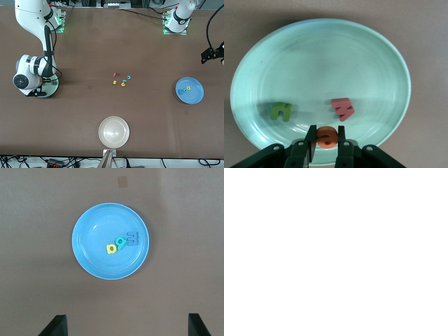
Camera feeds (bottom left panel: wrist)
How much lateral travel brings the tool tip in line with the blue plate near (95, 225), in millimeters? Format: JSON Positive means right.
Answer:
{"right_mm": -112}
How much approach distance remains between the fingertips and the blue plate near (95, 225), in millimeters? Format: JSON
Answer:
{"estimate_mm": 382}
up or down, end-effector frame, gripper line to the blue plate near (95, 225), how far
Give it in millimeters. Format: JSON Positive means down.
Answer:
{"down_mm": -69}
